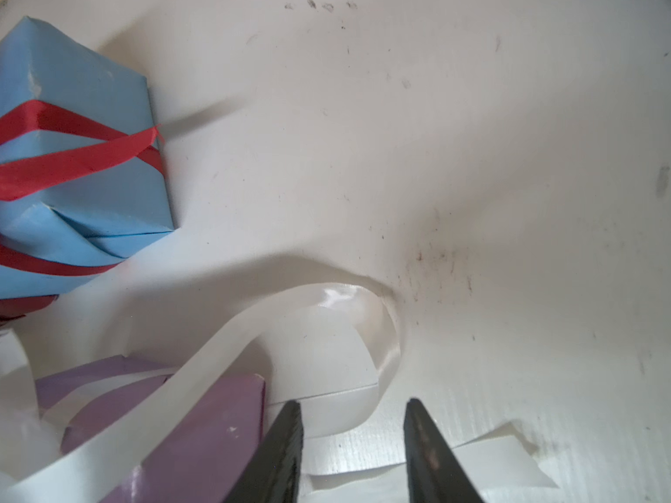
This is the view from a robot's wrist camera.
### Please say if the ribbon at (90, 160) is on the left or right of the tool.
left

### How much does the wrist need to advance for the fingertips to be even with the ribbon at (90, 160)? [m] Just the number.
0.111

